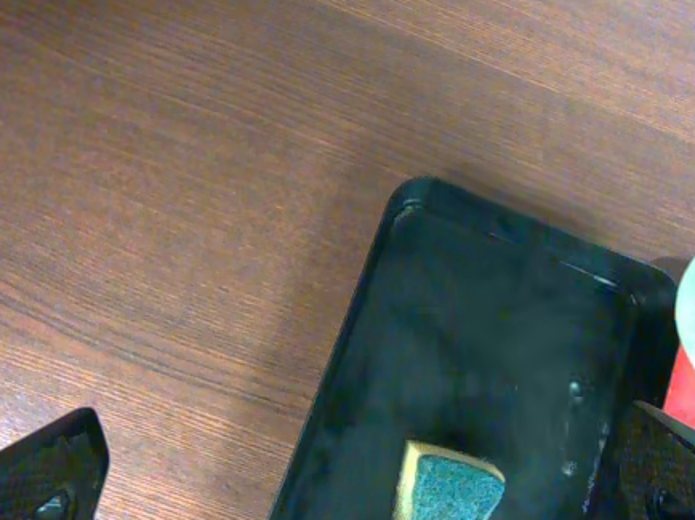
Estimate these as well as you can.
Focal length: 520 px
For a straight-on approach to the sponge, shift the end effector 1.9 inches right and 6.6 inches down.
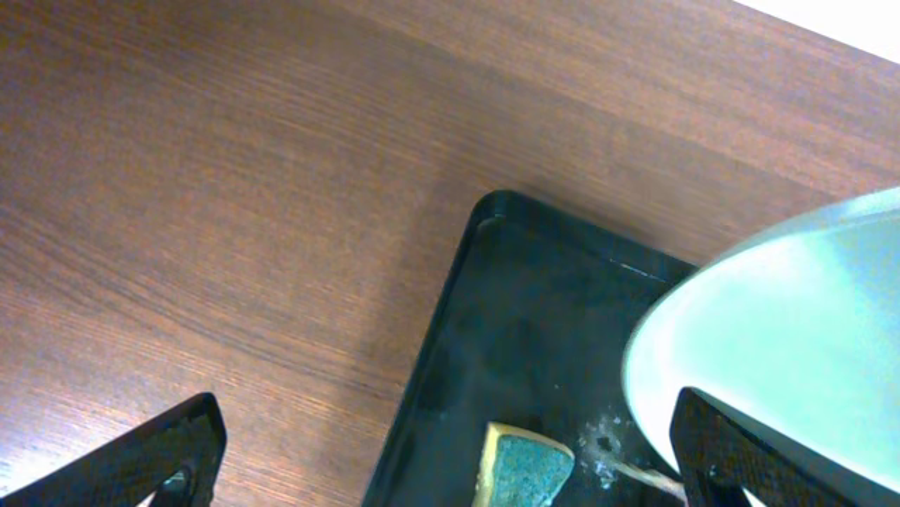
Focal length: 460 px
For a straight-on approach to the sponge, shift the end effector 1.9 inches right and 6.6 inches down.
